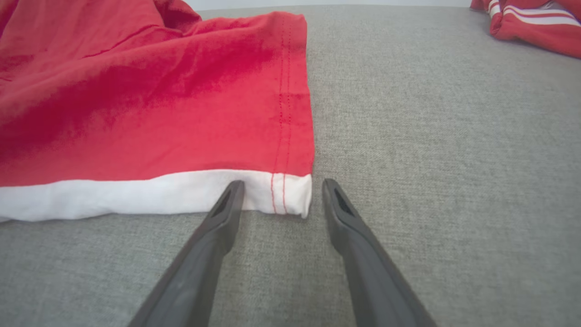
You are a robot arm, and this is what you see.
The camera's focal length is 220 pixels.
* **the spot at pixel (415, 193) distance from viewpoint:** 10.7 cm.
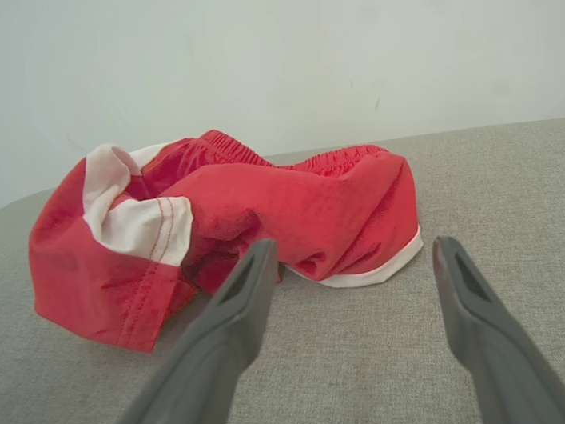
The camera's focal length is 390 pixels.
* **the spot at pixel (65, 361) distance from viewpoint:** 26.1 cm.
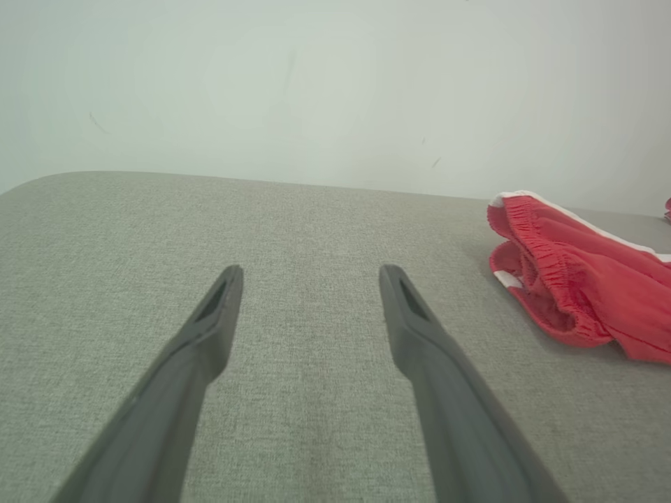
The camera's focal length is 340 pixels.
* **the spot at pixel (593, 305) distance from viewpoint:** 23.5 cm.
